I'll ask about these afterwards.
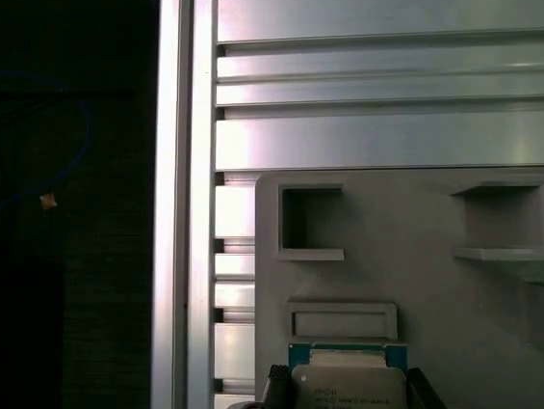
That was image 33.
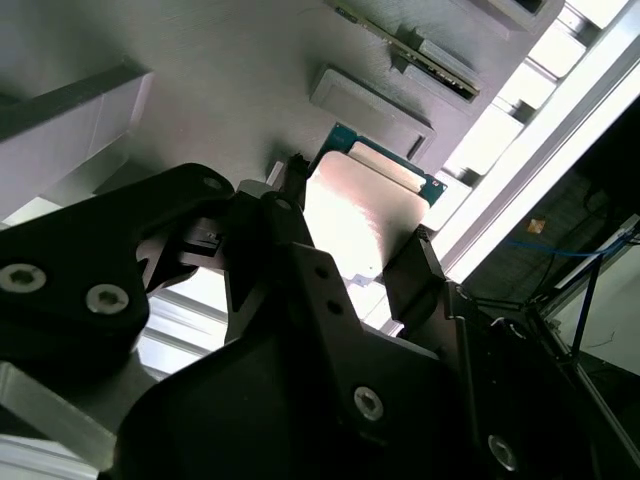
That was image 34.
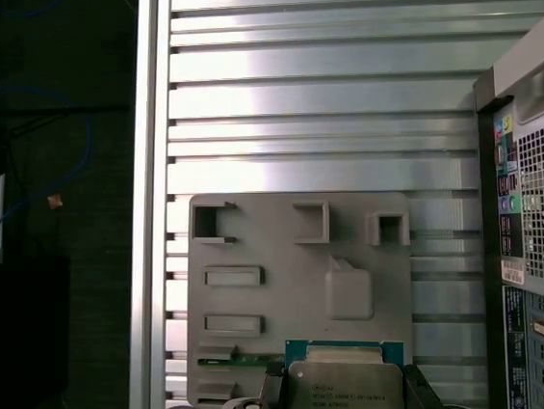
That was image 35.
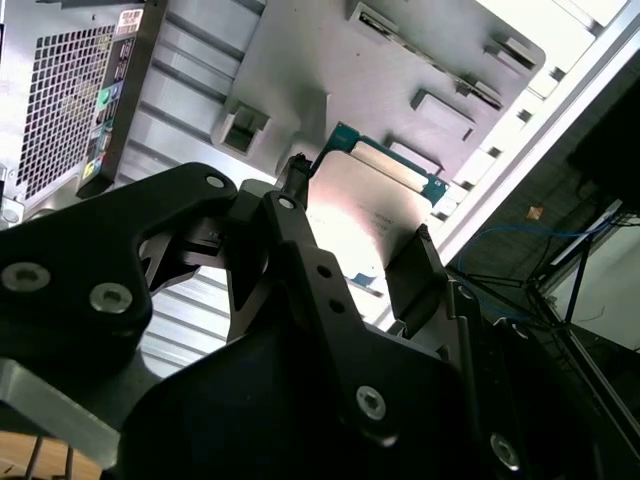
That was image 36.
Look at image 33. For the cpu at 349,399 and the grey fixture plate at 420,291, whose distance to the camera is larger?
the grey fixture plate
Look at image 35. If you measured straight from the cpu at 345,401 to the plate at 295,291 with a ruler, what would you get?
246 millimetres
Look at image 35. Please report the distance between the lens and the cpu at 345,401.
126 millimetres
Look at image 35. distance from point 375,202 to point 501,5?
236 millimetres
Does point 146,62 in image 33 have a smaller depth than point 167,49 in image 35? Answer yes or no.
no
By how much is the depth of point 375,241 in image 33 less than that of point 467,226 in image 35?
153 millimetres
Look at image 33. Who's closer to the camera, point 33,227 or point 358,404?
point 358,404
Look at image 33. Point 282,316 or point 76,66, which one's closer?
point 282,316
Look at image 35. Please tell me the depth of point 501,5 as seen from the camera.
367 millimetres
